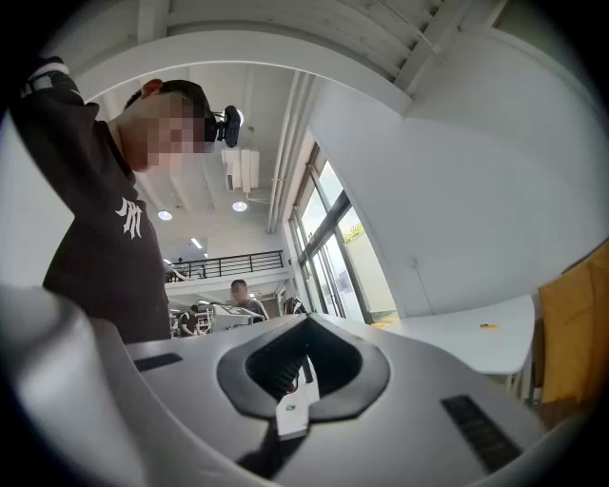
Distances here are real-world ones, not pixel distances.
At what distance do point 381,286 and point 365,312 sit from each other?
61.4cm

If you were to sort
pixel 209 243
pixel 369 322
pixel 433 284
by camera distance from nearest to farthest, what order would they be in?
pixel 433 284
pixel 369 322
pixel 209 243

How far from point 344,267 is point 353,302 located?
29.55 inches

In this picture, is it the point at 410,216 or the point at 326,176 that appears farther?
the point at 326,176

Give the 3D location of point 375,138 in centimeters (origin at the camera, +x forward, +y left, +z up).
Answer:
(144.6, -83.3, 129.5)

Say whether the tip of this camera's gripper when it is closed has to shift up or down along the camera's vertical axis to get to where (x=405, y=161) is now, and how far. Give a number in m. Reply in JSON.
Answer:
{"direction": "up", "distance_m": 0.889}

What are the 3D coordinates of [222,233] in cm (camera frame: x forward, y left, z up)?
(617.9, 402.4, 46.0)

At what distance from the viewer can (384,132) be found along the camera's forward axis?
1.307 meters

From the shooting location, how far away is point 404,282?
1357mm

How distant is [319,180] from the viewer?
11.646 feet

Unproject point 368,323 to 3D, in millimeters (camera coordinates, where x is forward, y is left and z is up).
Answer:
(2258, -1086, -1439)

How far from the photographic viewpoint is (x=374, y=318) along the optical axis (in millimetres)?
2255

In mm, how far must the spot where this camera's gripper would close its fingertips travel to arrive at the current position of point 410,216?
1576

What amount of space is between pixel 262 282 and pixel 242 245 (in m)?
1.964

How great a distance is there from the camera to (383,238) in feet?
5.215

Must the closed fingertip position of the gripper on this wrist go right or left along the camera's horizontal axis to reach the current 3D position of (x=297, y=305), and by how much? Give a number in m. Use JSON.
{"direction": "left", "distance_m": 0.322}

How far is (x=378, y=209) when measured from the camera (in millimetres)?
1624

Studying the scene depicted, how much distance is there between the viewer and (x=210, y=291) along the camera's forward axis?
4.971 metres

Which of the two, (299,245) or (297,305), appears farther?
(299,245)

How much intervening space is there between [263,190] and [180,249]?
5965 mm

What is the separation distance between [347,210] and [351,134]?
52.77 inches

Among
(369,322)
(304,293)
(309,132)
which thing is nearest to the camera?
(369,322)

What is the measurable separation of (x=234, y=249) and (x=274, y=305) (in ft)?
12.991

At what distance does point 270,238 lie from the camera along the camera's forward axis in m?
6.742

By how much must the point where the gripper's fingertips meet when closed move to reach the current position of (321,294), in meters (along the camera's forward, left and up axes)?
(3.869, -0.391, -1.413)

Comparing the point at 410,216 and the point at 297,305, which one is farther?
the point at 297,305

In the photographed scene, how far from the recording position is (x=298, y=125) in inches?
121.99
